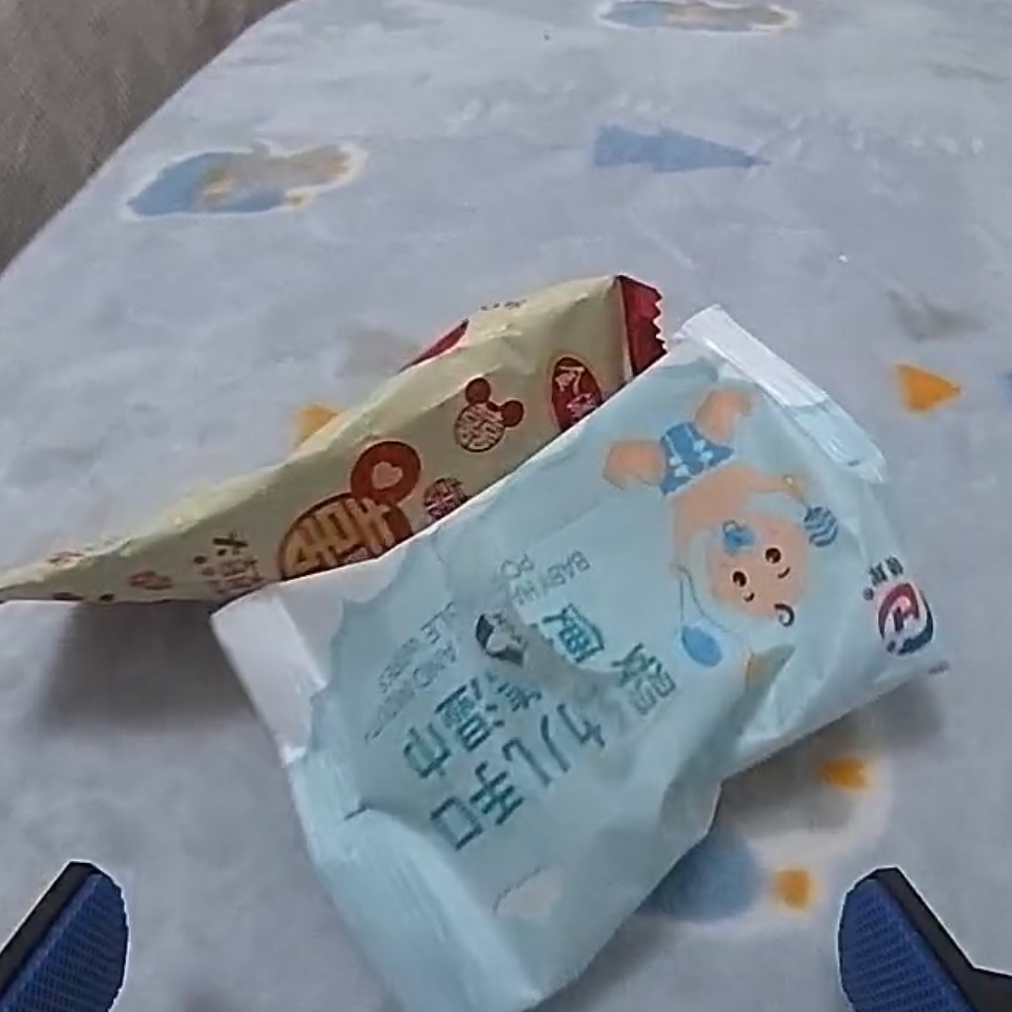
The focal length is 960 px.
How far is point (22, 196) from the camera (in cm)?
55.4
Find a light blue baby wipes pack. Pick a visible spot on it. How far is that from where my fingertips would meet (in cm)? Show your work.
Where the fingertips would meet: at (493, 879), depth: about 12.9 cm
Light blue baby wipes pack: at (513, 714), depth: about 11.8 cm
Forward = object depth - fingertip depth = 11.8 - 12.9 = -1.1 cm
Right of the fingertips: about 0.2 cm
Down from the fingertips: about -2.4 cm
Total distance = sqrt(forward^2 + right^2 + down^2) = sqrt((-1.1)^2 + 0.2^2 + (-2.4)^2) = 2.6 cm
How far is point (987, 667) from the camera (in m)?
0.145
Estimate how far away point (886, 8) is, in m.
0.341
